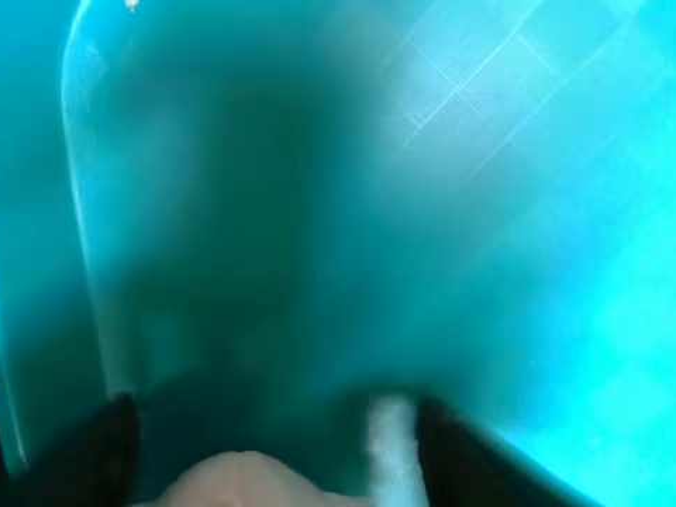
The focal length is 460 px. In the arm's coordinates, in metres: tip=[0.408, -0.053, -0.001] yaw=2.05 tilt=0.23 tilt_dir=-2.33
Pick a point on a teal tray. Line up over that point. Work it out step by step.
Teal tray: pixel (321, 206)
Where the gripper would land: (277, 400)
Error right in the image: about 0.008 m
Error up in the image: about 0.044 m
Image right, in the arm's axes = (cos(yaw), sin(yaw)) = (cos(2.05), sin(2.05)) = (-0.461, 0.887)
Image up, in the arm's axes = (-sin(yaw), cos(yaw)) = (-0.887, -0.461)
Move = error right * image right + error up * image up = 0.008 * (-0.461, 0.887) + 0.044 * (-0.887, -0.461) = (-0.043, -0.013) m
New position = tip + move = (0.408, -0.053) + (-0.043, -0.013) = (0.365, -0.066) m
Distance to move = sqrt((-0.043)^2 + (-0.013)^2) = 0.045 m
Lined up before moving (within 0.02 m)? 0.045 >= 0.02, so no
